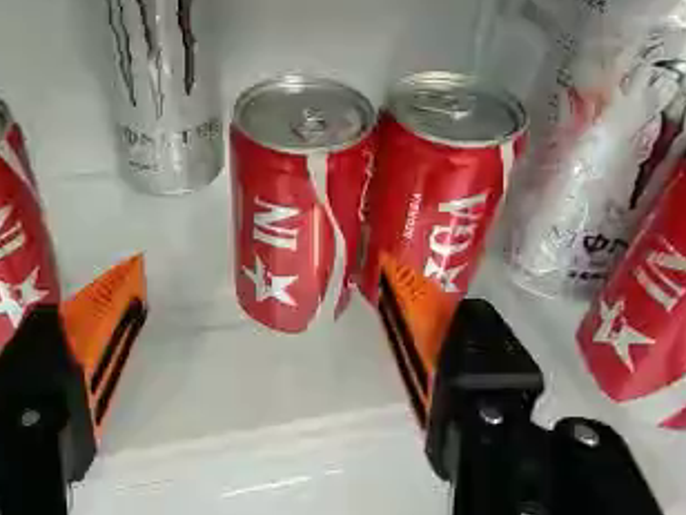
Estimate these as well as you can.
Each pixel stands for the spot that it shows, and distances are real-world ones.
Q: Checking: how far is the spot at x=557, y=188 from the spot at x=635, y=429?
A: 3.9 inches
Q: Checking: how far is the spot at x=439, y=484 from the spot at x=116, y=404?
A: 5.1 inches
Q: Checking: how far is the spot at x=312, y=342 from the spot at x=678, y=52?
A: 7.0 inches
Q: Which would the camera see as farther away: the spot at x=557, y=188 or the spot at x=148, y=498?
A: the spot at x=557, y=188
